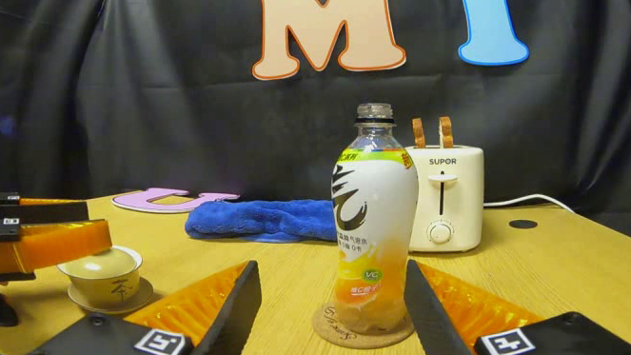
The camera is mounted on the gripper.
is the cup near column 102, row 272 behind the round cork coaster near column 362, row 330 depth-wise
No.
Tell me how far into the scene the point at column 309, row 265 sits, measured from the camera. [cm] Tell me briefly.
The range from the camera to the point at column 309, row 265 is 43 cm.
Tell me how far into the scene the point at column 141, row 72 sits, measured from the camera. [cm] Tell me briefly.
The distance between the lens and the point at column 141, row 72 is 90 cm.
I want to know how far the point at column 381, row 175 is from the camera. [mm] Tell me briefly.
The range from the camera to the point at column 381, row 175 is 205 mm.
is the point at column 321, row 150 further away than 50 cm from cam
Yes.
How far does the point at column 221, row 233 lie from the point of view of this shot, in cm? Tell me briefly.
The camera sees the point at column 221, row 233 at a depth of 52 cm.
